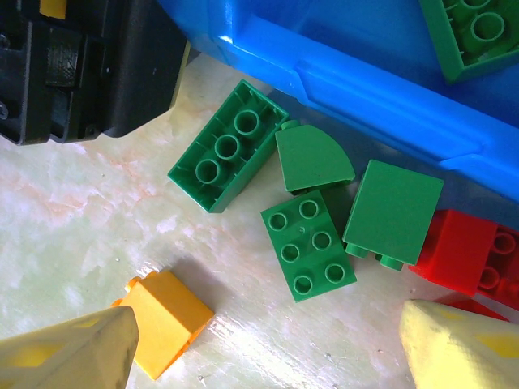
Going by the picture, should the shallow translucent blue plastic tray at (365, 97) be shifted left or right to make it less off-centre? Answer: left
In the camera image, is it false that the red plastic brick at (462, 250) isn't on the yellow plastic brick at (166, 321)'s left? Answer: no
Tap the yellow plastic brick at (166, 321) on its side farthest from the red plastic brick at (462, 250). Does it scoot left or right as the camera sees it? Answer: right
